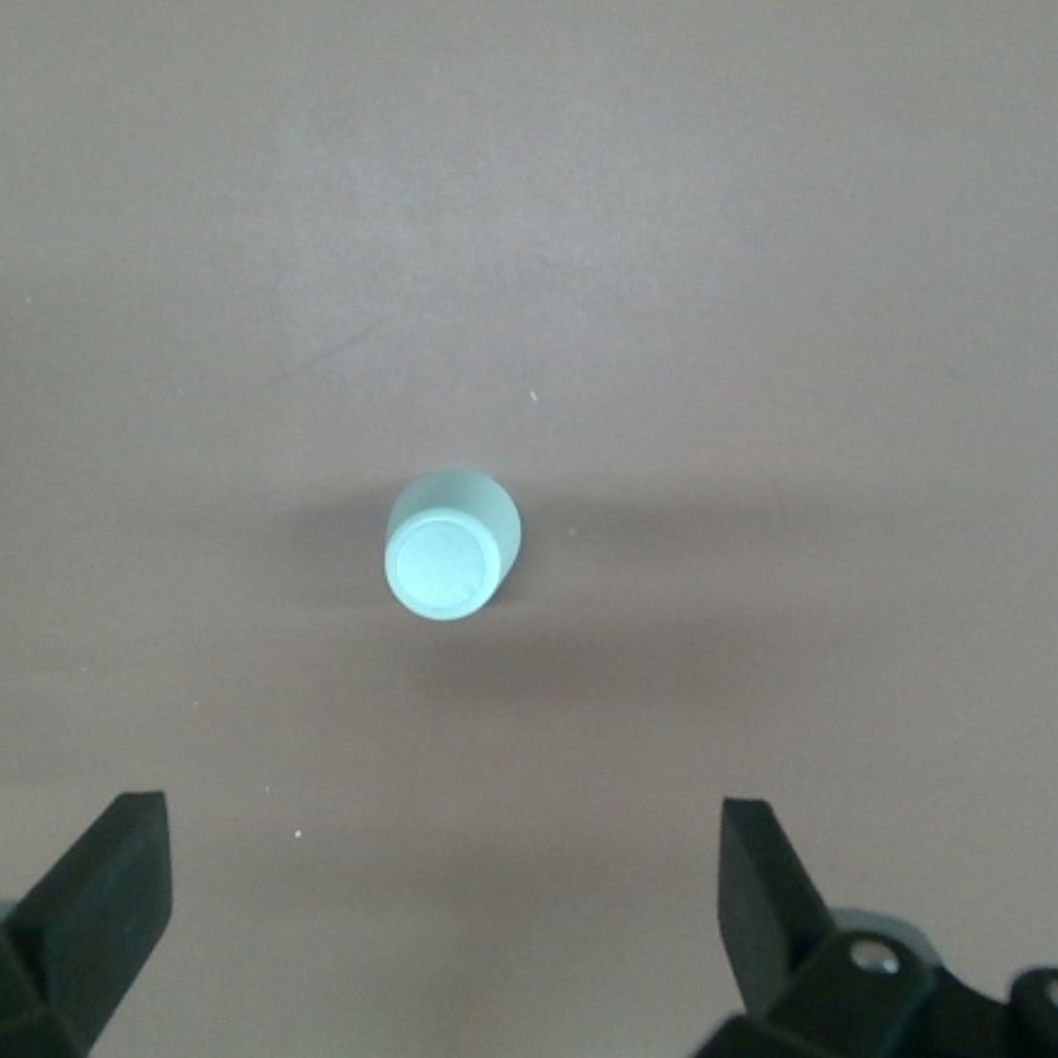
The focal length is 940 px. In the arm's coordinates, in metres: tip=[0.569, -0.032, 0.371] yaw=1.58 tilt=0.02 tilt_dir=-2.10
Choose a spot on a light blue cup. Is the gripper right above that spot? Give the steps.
Light blue cup: pixel (453, 531)
Spot straight below the gripper: (498, 535)
Offset right in the image ≈ -0.021 m
Offset up in the image ≈ 0.005 m
Image right, in the arm's axes = (cos(yaw), sin(yaw)) = (cos(1.58), sin(1.58)) = (-0.009, 1.000)
Image up, in the arm's axes = (-sin(yaw), cos(yaw)) = (-1.000, -0.009)
Move = offset right * image right + offset up * image up = -0.021 * (-0.009, 1.000) + 0.005 * (-1.000, -0.009) = (-0.005, -0.021) m
Goal = tip + move = (0.569, -0.032) + (-0.005, -0.021) = (0.564, -0.053) m
Distance to move = sqrt((-0.005)^2 + (-0.021)^2) = 0.022 m
Lined up (within 0.02 m)? 0.022 >= 0.02, so no
